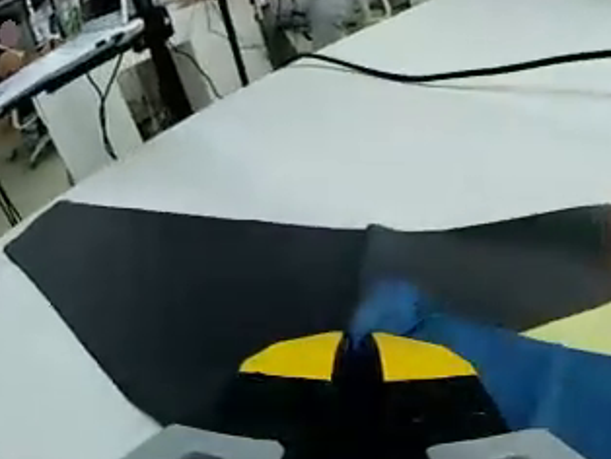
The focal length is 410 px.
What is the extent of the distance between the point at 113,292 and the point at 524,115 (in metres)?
0.315

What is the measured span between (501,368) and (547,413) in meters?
0.026

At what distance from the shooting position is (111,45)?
0.450 metres

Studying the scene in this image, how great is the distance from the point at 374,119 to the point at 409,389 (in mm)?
280

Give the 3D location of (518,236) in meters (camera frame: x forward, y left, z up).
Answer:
(0.178, -0.101, -0.007)

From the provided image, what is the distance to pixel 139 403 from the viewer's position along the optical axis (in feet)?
0.568

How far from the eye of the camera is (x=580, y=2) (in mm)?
472

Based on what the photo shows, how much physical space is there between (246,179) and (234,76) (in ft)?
6.048

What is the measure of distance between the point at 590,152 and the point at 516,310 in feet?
0.468

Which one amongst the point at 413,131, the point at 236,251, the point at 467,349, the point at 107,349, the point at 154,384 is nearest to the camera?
the point at 467,349

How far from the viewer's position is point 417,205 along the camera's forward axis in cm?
23.1

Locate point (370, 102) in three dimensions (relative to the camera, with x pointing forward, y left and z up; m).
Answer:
(0.360, -0.059, 0.116)

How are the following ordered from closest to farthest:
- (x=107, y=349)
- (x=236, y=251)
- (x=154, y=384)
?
(x=154, y=384)
(x=107, y=349)
(x=236, y=251)

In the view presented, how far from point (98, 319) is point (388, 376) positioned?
0.646ft

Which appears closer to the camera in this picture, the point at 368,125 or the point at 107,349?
the point at 107,349

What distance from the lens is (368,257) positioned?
20.4cm

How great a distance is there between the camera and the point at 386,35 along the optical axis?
53.1 centimetres

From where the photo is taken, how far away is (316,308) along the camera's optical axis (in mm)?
192

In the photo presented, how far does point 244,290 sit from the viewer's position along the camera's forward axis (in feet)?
0.705

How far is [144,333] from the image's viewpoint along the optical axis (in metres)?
0.206

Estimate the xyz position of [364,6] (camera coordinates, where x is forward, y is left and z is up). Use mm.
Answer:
(1869, -289, 1139)

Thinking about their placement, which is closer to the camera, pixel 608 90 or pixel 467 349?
pixel 467 349

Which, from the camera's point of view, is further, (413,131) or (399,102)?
(399,102)
